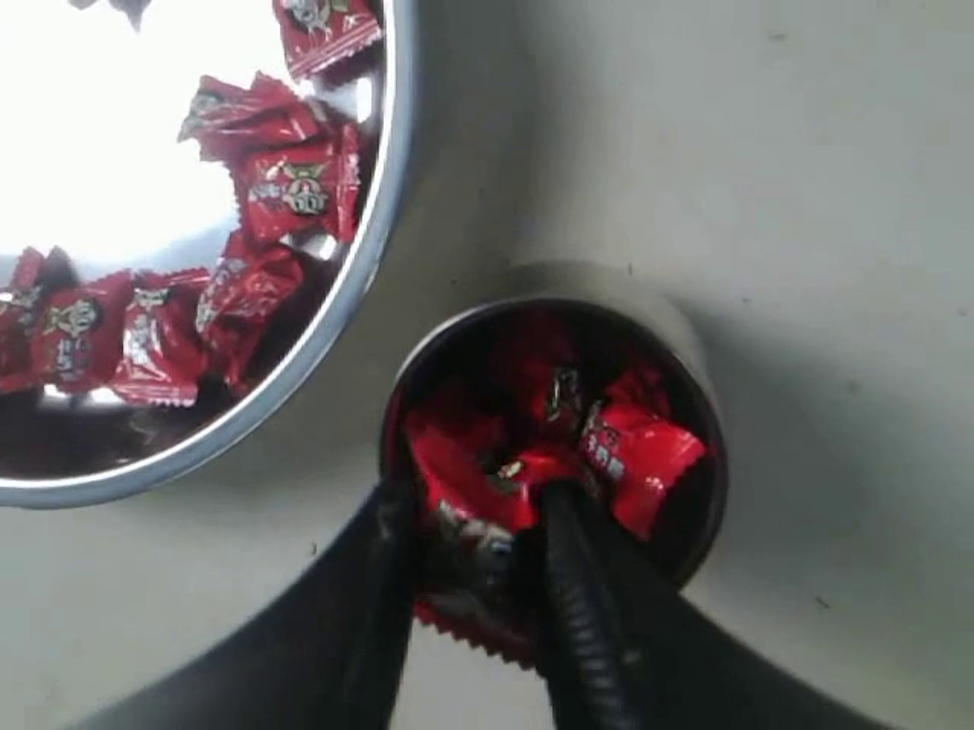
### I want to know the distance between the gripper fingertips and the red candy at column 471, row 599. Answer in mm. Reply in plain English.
Distance from the fingertips to the red candy at column 471, row 599: 16 millimeters.

